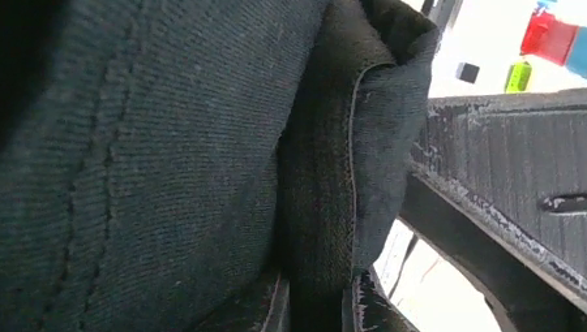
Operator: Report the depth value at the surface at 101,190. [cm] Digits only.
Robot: 6.6
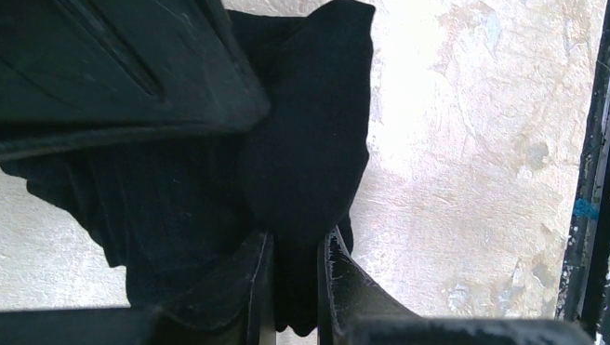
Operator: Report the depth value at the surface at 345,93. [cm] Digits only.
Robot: 12.7
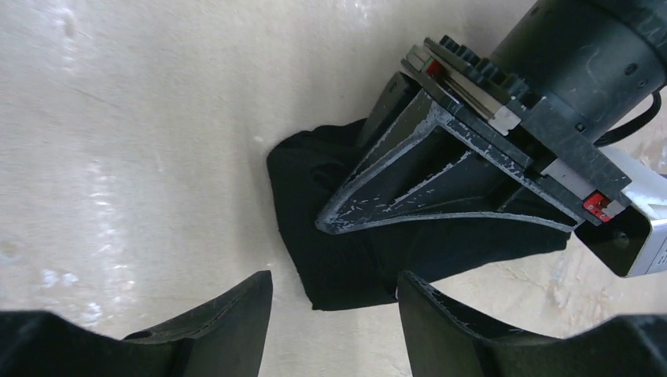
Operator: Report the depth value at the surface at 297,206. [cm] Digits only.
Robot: 17.1
